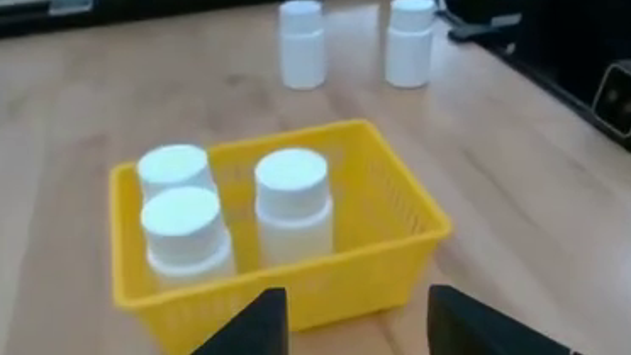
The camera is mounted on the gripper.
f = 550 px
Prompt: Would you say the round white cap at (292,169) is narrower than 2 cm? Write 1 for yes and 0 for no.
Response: 0

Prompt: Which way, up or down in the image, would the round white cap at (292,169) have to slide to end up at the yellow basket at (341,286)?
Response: down

